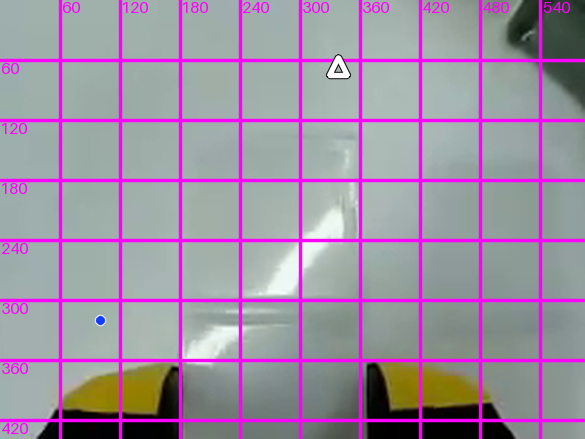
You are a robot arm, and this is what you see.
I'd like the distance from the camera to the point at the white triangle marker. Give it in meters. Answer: 0.167 metres
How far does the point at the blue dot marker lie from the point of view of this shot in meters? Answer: 0.132 metres
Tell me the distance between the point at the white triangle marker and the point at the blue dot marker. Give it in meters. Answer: 0.120 metres
